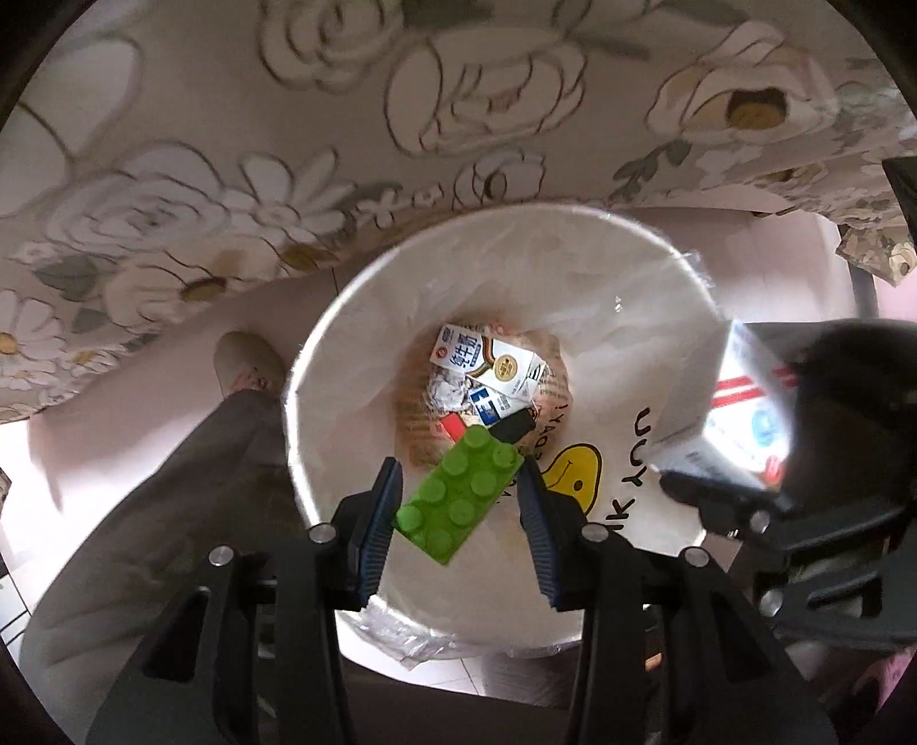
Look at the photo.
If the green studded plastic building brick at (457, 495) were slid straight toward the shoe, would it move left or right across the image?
Left
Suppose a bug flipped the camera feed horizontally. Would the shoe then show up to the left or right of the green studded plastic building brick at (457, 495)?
Right
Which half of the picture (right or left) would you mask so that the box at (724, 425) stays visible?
Left
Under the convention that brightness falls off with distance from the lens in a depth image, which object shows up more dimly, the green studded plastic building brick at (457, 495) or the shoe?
The shoe
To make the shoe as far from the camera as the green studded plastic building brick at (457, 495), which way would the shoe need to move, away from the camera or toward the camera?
Toward the camera
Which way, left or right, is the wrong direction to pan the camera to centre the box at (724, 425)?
Left
